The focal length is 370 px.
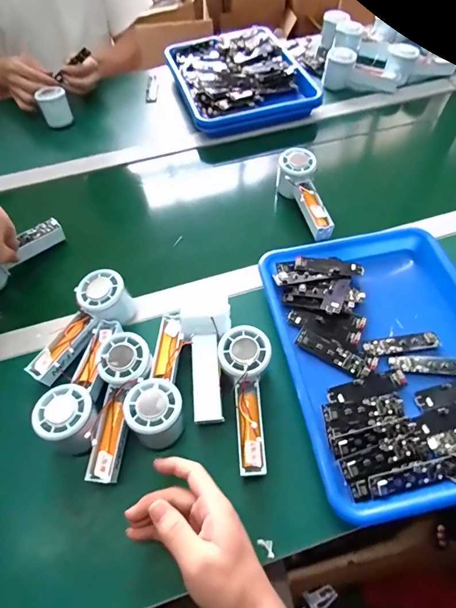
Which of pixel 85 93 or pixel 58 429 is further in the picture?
pixel 85 93

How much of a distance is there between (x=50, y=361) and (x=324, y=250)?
0.386 meters

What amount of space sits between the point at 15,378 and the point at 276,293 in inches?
13.57

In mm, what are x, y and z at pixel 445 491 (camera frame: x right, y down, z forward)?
(211, 181, 360)

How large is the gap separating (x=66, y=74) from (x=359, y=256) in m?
0.690

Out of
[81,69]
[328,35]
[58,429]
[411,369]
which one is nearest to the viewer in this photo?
[58,429]

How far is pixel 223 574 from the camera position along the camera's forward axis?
11.47 inches

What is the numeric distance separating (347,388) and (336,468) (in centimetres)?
9.0

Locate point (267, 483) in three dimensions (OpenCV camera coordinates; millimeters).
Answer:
(41, 189, 392)

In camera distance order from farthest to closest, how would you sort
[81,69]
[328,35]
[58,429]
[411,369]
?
[328,35]
[81,69]
[411,369]
[58,429]

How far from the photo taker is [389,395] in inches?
16.77

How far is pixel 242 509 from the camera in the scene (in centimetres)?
38.1

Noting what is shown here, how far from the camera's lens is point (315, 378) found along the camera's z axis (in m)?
0.438

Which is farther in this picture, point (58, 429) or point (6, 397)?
point (6, 397)

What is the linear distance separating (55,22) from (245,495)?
1.087 meters

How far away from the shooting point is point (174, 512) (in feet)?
1.045

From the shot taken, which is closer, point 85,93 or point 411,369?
point 411,369

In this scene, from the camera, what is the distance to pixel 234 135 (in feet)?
2.395

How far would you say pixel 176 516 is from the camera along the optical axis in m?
0.315

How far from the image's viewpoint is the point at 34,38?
898 mm

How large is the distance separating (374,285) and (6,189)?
25.78 inches

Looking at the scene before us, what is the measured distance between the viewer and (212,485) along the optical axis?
1.106ft

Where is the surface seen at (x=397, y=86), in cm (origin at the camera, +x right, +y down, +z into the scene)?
(35.3, -45.2, 77.4)
